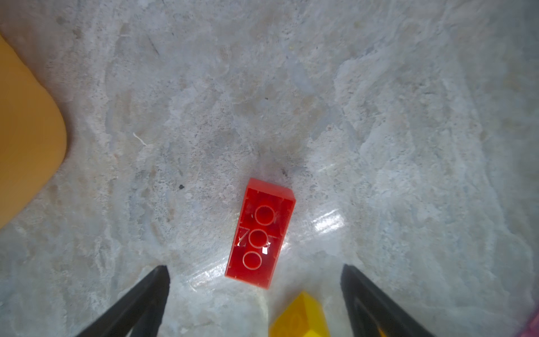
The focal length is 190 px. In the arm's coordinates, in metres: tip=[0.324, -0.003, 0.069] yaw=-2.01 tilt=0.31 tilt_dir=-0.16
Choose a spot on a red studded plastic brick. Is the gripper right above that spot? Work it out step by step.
Red studded plastic brick: at (261, 233)
Spot straight below the gripper: (258, 241)
Error right in the picture ~ 0.003 m
Error up in the picture ~ 0.004 m
Picture right, in the arm's axes = (cos(yaw), sin(yaw)) = (cos(-2.01), sin(-2.01)) = (-0.425, -0.905)
Picture up, in the arm's axes = (-sin(yaw), cos(yaw)) = (0.905, -0.425)
Move = error right * picture right + error up * picture up = 0.003 * (-0.425, -0.905) + 0.004 * (0.905, -0.425) = (0.002, -0.004) m
New position = tip + move = (0.324, -0.003) + (0.002, -0.004) = (0.326, -0.007) m
Distance to move = sqrt(0.002**2 + (-0.004)**2) = 0.004 m
Lined up (within 0.02 m)? 0.004 < 0.02, so yes
